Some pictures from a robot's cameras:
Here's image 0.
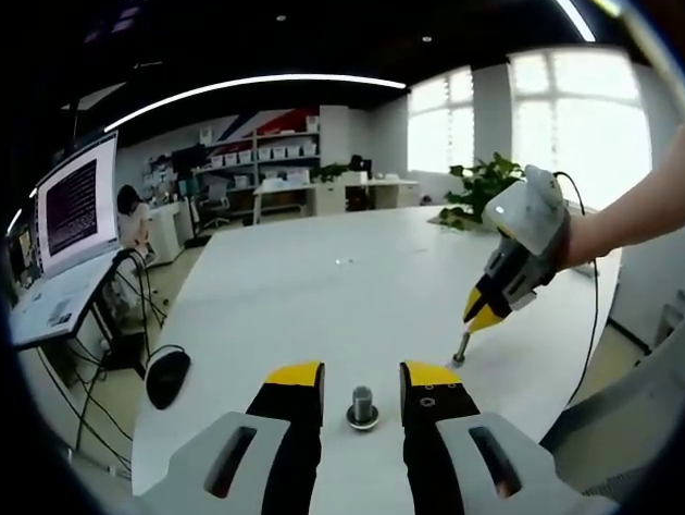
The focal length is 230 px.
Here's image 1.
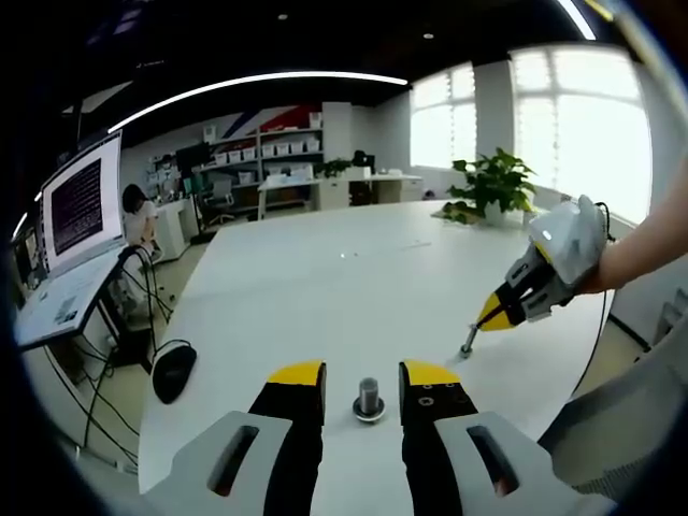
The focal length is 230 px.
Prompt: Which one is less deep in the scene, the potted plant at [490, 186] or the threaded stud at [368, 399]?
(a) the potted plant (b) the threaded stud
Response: (b) the threaded stud

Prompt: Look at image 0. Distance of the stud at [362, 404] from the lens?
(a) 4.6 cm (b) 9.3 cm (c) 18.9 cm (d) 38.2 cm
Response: (c) 18.9 cm

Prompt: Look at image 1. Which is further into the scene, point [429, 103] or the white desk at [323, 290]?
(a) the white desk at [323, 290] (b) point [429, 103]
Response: (b) point [429, 103]

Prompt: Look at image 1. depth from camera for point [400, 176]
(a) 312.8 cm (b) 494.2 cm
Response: (a) 312.8 cm

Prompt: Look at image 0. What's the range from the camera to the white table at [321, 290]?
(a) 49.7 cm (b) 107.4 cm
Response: (a) 49.7 cm

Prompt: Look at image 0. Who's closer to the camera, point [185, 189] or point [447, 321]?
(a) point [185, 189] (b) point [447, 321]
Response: (b) point [447, 321]

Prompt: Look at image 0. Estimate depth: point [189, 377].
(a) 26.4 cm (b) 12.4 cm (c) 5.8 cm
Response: (a) 26.4 cm

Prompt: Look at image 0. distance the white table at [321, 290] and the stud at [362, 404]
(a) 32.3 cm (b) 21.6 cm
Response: (a) 32.3 cm

